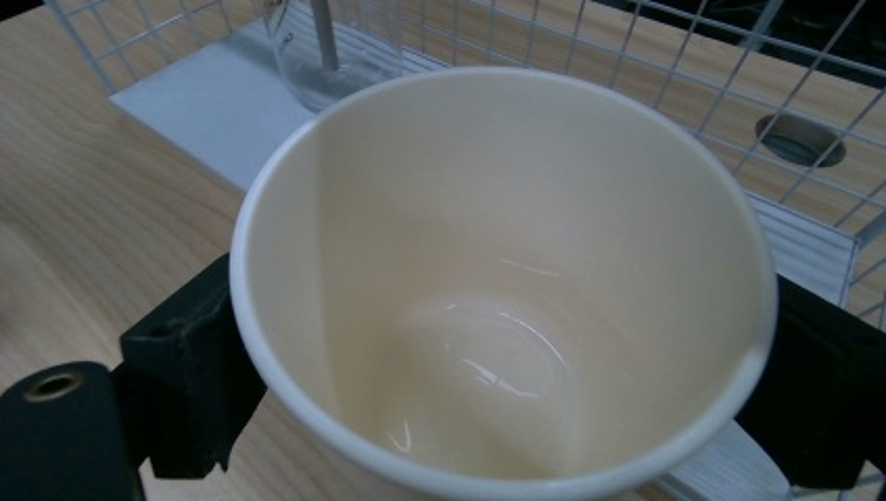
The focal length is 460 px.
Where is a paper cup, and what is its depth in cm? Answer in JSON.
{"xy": [502, 282], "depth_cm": 14.1}
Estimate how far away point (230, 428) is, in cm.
7.2
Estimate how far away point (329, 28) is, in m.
0.218
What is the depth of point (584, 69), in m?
0.314
